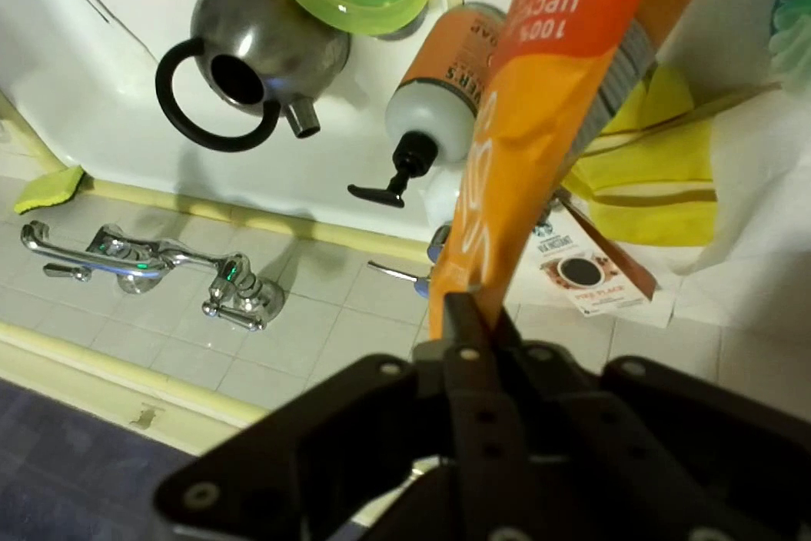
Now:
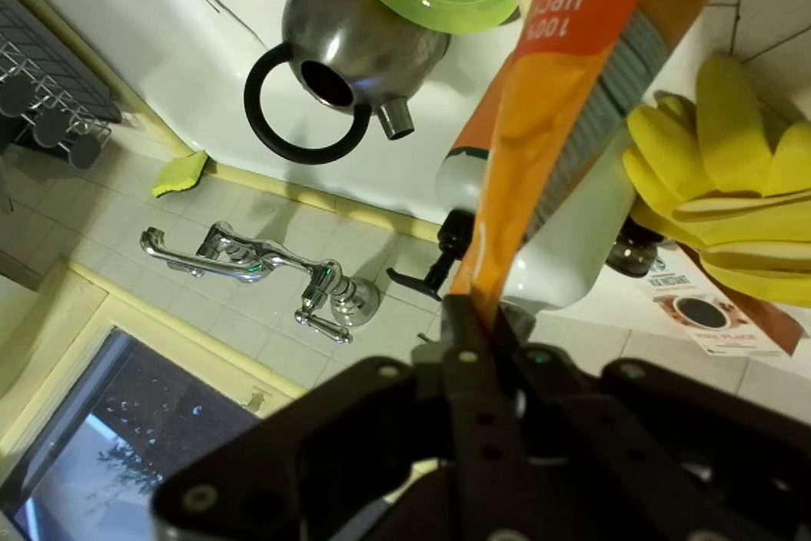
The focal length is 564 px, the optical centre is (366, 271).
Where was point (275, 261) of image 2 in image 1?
[177, 258]
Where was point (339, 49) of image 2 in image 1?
[253, 44]
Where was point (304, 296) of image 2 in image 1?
[212, 288]
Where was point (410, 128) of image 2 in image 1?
[317, 127]
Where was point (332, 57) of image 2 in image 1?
[246, 51]
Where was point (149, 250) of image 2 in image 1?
[31, 244]
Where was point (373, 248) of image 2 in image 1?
[273, 252]
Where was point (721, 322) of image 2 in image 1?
[597, 278]
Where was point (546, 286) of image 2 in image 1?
hidden
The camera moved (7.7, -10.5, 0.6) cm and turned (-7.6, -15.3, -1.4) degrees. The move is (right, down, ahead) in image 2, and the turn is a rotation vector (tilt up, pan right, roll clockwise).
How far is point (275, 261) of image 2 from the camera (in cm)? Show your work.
Same point in image 1: (177, 258)
Lens distortion: small
Corrected for the turn = (177, 258) rotated by (7.6, 15.3, 1.4) degrees = (334, 182)
Disparity in y = 182 - 261 = -79 px
Pixels from centre = 182 - 271 = -89 px
Depth = (focal length * move down - pixels from centre * move ahead) / disparity = (564 * (-10.5) - (-89) * 0.6) / (-79) = (-5922 - (-53.4)) / (-79) = -5868.6 / (-79) = 74.3 cm
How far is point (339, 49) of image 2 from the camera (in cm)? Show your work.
Same point in image 1: (253, 44)
Lens distortion: small
Corrected for the turn = (253, 44) rotated by (7.6, 15.3, 1.4) degrees = (410, -45)
Disparity in y = -45 - 49 = -94 px
Pixels from centre = -45 - 271 = -316 px
Depth = (focal length * move down - pixels from centre * move ahead) / disparity = (564 * (-10.5) - (-316) * 0.6) / (-94) = (-5922 - (-189.6)) / (-94) = -5732.4 / (-94) = 61.0 cm
